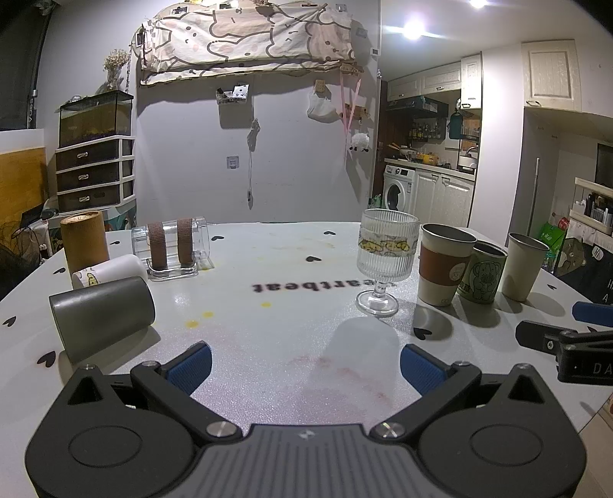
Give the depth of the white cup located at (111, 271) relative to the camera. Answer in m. 0.300
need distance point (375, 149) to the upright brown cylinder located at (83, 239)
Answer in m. 1.320
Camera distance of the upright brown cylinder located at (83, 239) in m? 0.295
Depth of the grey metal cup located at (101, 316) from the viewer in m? 0.230
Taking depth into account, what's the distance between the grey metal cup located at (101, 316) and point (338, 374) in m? 0.243
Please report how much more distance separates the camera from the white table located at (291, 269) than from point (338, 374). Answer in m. 0.211
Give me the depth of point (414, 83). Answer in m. 2.455
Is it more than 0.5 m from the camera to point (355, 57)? Yes.
